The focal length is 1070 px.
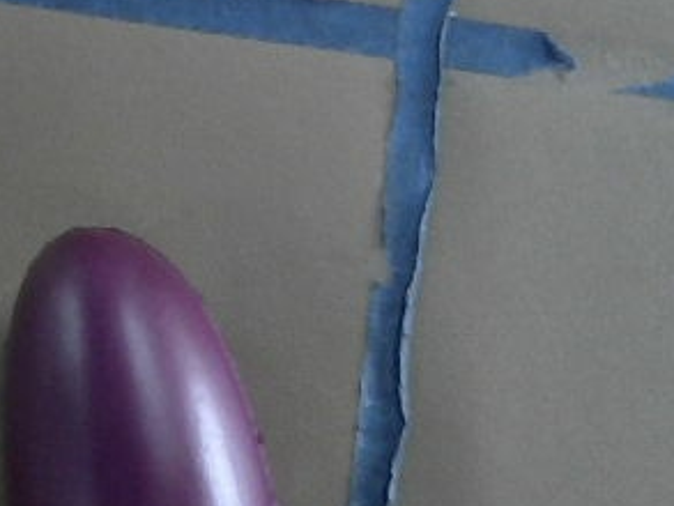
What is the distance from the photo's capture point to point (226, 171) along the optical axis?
7.67 inches

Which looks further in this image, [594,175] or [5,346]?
[594,175]

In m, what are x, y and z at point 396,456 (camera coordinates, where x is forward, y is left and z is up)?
(0.195, -0.011, -0.037)

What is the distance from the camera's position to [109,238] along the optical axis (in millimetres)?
170

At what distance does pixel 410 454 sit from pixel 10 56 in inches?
4.04

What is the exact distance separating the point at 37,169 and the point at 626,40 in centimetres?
11.4

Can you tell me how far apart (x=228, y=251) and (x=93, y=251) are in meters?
0.034

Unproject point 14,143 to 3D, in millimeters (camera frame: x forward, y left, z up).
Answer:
(189, 58, 20)

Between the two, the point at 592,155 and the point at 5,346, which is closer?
the point at 5,346

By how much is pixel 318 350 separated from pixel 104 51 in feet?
0.221

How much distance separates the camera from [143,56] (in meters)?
0.194

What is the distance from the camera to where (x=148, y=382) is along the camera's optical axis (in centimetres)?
15.7

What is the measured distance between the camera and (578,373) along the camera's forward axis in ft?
0.665

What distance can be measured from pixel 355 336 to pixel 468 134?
0.143ft

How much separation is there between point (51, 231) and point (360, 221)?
0.184 ft

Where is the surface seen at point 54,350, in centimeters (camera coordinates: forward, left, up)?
(15.8, 4.2, -1.5)

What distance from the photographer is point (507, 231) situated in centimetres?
20.3

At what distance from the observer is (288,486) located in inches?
7.57

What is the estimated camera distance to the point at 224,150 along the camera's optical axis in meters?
0.195

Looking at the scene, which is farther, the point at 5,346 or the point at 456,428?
the point at 456,428

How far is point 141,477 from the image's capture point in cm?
15.4
